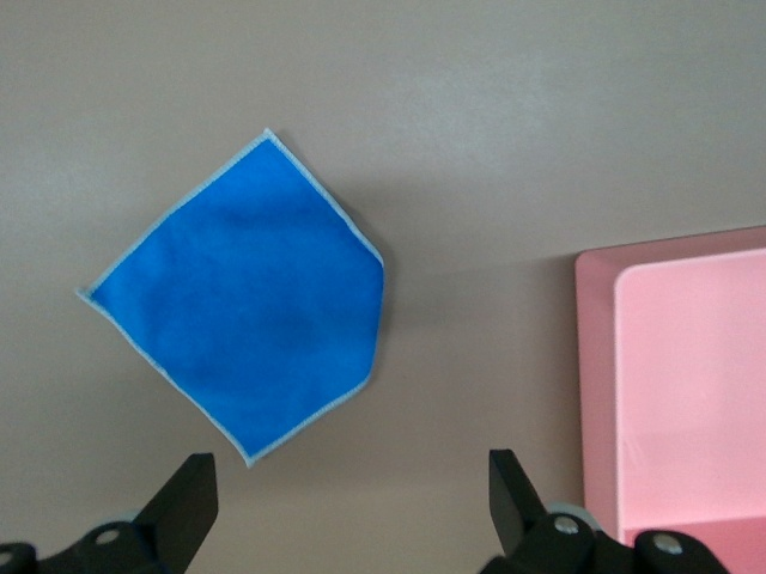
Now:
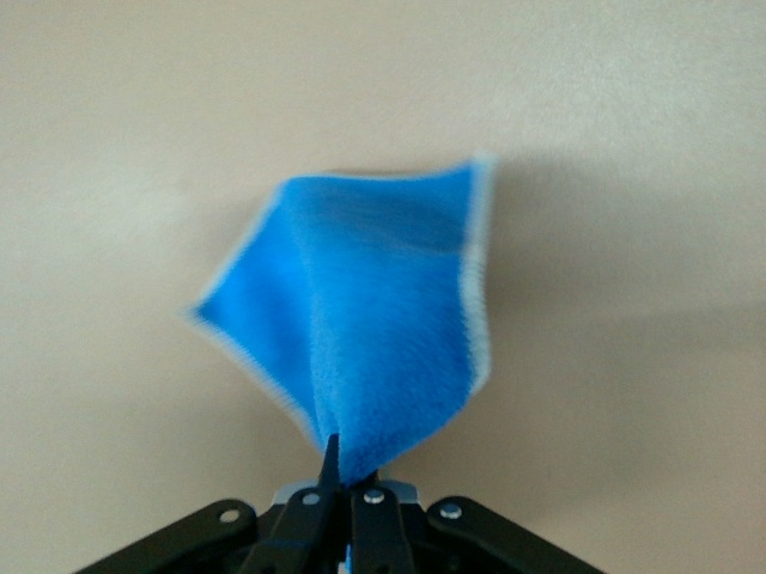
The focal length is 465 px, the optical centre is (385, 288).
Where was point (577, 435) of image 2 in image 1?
[424, 353]
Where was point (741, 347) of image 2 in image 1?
[511, 292]
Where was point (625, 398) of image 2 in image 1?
[451, 327]
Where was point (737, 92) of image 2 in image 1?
[500, 146]
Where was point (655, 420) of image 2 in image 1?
[468, 340]
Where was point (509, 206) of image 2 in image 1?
[378, 206]
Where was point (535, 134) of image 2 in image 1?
[393, 162]
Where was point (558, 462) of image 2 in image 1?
[413, 372]
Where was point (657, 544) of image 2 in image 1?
[474, 421]
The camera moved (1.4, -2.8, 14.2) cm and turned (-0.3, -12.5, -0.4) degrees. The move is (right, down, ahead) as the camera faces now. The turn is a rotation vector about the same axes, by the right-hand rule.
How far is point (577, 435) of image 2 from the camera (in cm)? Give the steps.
Same point in image 1: (424, 353)
Lens distortion: small
Without the rotation = (424, 353) rotated by (0.3, 12.5, 0.4) degrees = (529, 354)
Shift in y = 354 - 435 = -81 px
Pixels from centre = 354 - 288 = 66 px
Depth = (focal length * move down - pixels from centre * move ahead) / shift = (465 * (-2.8) - 66 * 14.2) / (-81) = (-1302 - 937.2) / (-81) = -2239.2 / (-81) = 27.6 cm
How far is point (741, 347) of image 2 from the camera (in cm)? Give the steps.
Same point in image 1: (511, 292)
Lens distortion: small
Without the rotation = (511, 292) rotated by (0.3, 12.5, 0.4) degrees = (629, 291)
Shift in x = 629 - 741 = -112 px
Pixels from centre = 629 - 385 = 244 px
Depth = (focal length * move right - pixels from centre * move ahead) / shift = (465 * 1.4 - 244 * 14.2) / (-112) = (651 - 3464.8) / (-112) = -2813.8 / (-112) = 25.1 cm
